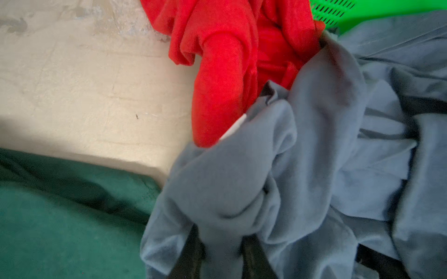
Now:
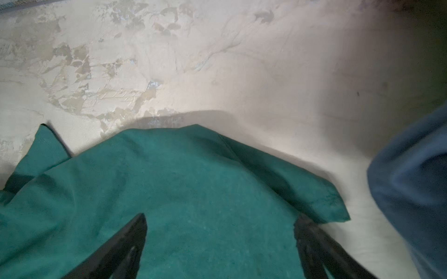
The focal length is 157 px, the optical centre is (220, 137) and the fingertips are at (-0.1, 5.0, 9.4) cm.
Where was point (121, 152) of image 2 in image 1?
out of view
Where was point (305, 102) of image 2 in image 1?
[81, 130]
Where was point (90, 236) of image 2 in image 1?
out of view
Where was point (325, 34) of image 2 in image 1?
[98, 55]
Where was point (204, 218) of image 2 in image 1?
out of view
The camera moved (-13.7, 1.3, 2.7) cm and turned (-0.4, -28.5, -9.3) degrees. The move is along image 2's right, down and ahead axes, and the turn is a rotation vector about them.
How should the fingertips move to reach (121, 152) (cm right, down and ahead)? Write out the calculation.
In image 1: out of view, so can't triangulate
Depth by eye ≈ 20.3 cm
Right of the camera ≈ -12.9 cm
Down from the camera ≈ 1.8 cm
From the fingertips = (right, down, depth) − fingertips = (-12.9, 1.8, 20.3) − (-0.1, 5.0, 9.4) = (-12.8, -3.2, 10.9) cm
Between the fingers? no
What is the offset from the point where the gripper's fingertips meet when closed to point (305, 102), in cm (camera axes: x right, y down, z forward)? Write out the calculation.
In image 1: (81, 130)
Lens distortion: small
With the camera's turn undone = (81, 130) rotated by (0.4, 28.5, 9.3) degrees = (186, 119)
Parallax in x = 186 − 305 = -119 px
Pixels from centre = 186 − 220 = -34 px
Depth = (focal length × move right − pixels from centre × move ahead) ÷ parallax = (157 × (-13.7) − (-34) × 2.7) ÷ (-119) = (-2150.9 − (-91.8)) ÷ (-119) = -2059.1 ÷ (-119) = 17.3 cm
Right of the camera ≈ 9.3 cm
Down from the camera ≈ -3.6 cm
From the fingertips = (right, down, depth) − fingertips = (9.3, -3.6, 17.3) − (-0.1, 5.0, 9.4) = (9.4, -8.6, 7.9) cm
Between the fingers? no
